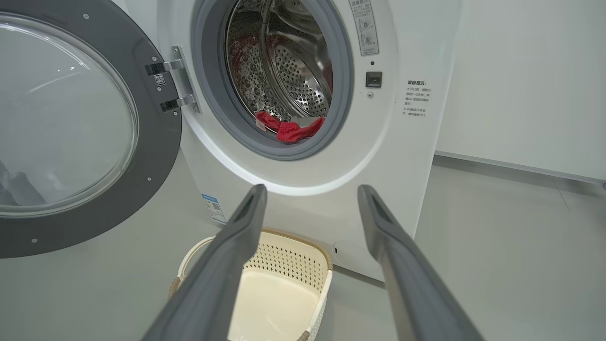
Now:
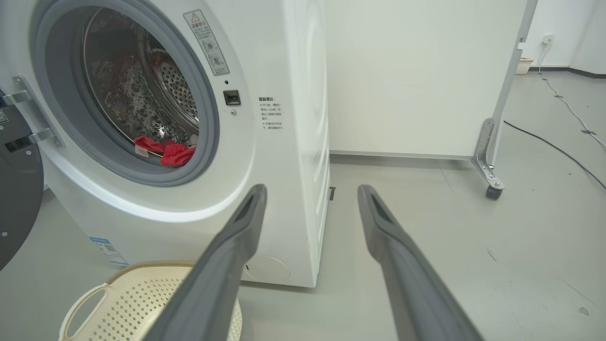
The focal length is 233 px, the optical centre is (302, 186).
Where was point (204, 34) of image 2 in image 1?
[363, 12]
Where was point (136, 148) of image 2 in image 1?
[257, 121]
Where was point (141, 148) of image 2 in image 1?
[260, 122]
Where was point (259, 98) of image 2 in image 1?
[409, 82]
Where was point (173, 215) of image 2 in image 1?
[279, 188]
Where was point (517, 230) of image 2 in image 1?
out of view
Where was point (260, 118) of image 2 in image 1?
[402, 103]
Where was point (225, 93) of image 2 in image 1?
[368, 74]
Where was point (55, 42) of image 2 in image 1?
[213, 16]
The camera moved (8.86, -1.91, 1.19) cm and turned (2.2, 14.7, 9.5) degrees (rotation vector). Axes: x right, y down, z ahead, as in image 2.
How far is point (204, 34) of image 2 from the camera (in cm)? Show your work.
Same point in image 1: (363, 12)
Lens distortion: small
Corrected for the turn = (363, 12) rotated by (-2.2, -14.7, -9.5) degrees = (274, 26)
Disparity in x = 274 - 204 = 70 px
Pixels from centre = 274 - 302 = -28 px
Depth = (focal length * move right - pixels from centre * move ahead) / disparity = (233 * 8.86 - (-28) * 1.19) / 70 = (2064.38 - (-33.32)) / 70 = 2097.7 / 70 = 30.0 cm
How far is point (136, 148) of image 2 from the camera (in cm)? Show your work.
Same point in image 1: (257, 121)
Lens distortion: small
Corrected for the turn = (257, 121) rotated by (-2.2, -14.7, -9.5) degrees = (181, 139)
Disparity in x = 181 - 136 = 45 px
Pixels from centre = 181 - 302 = -121 px
Depth = (focal length * move right - pixels from centre * move ahead) / disparity = (233 * 8.86 - (-121) * 1.19) / 45 = (2064.38 - (-143.99)) / 45 = 2208.37 / 45 = 49.1 cm
